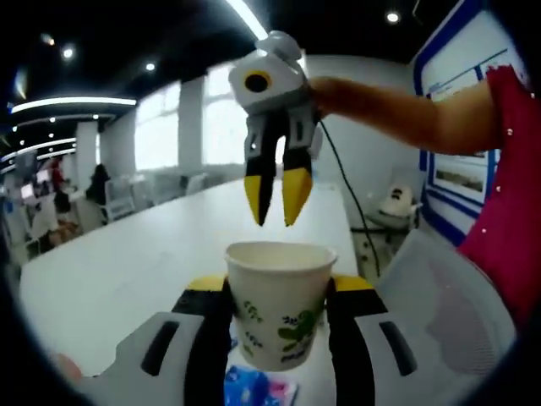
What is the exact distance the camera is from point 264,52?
0.133 meters

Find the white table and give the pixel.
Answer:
(127, 262)

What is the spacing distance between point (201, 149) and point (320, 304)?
3.127 metres

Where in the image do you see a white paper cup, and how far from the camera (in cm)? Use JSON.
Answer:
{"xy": [280, 303], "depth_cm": 7.3}

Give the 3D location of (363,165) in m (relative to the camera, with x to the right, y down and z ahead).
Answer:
(1.129, -0.435, 2.138)

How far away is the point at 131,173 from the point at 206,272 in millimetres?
4823

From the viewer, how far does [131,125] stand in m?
3.215

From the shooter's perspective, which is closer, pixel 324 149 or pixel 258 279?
pixel 258 279

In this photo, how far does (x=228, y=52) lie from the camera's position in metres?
2.209

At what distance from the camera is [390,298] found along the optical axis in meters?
0.259

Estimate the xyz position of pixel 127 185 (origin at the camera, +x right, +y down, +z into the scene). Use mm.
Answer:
(-2243, -192, 1972)

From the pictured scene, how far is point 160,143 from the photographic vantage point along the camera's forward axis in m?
3.027

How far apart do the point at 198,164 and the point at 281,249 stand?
3132mm

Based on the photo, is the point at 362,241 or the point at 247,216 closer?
the point at 247,216

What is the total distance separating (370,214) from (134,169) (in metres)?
4.968

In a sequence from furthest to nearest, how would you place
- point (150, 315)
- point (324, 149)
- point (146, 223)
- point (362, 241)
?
point (324, 149) > point (362, 241) > point (146, 223) > point (150, 315)

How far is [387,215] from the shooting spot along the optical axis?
1.580 metres

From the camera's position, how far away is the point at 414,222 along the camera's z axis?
1407 mm

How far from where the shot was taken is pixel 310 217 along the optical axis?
86.1cm
